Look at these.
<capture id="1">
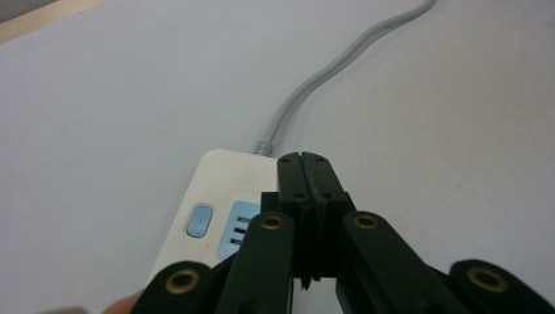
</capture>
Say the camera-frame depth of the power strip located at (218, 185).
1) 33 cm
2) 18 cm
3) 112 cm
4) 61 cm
2
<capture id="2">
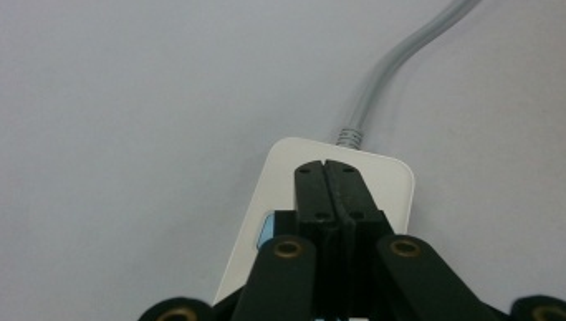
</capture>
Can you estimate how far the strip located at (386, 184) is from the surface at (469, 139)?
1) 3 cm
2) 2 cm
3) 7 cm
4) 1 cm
3
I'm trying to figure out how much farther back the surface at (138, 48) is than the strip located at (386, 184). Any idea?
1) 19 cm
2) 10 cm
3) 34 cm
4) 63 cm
2
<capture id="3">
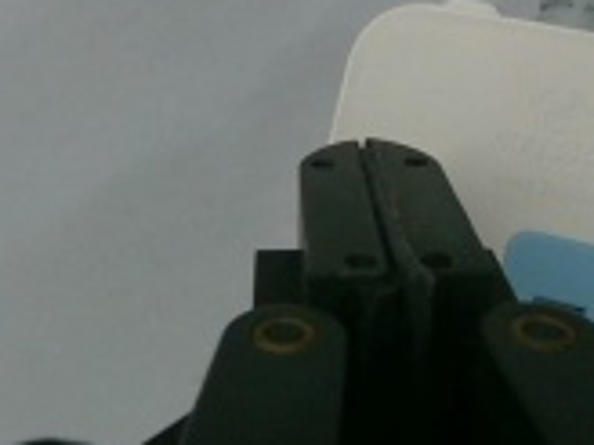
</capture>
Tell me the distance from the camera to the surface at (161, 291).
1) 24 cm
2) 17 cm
2
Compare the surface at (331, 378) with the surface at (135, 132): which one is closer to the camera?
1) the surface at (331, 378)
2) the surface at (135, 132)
1
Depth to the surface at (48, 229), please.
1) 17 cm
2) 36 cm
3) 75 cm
1
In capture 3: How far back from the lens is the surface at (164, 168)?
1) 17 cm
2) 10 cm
1
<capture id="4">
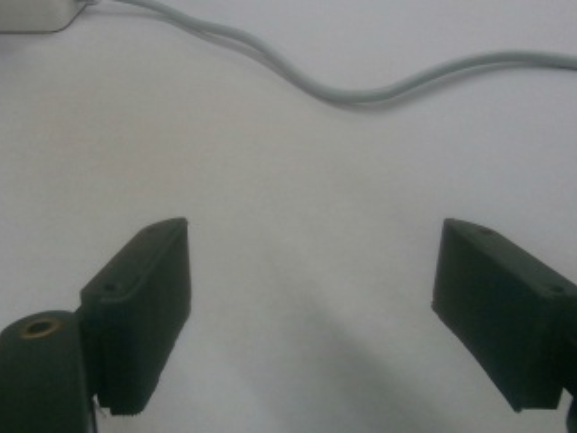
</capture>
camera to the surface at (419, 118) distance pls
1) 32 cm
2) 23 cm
2
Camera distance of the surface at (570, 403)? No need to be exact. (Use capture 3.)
6 cm
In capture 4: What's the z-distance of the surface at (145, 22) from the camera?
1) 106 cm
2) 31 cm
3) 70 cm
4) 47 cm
2
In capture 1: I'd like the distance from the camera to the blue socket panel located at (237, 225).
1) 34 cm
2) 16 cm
2
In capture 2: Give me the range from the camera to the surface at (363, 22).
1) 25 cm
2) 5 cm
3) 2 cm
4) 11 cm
1
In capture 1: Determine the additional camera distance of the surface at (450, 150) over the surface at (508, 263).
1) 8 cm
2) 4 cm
2
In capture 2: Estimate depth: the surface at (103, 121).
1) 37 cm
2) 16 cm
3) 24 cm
3
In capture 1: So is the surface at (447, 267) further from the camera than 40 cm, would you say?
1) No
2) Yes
1
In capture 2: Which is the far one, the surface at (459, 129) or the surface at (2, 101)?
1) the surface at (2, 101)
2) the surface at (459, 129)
1
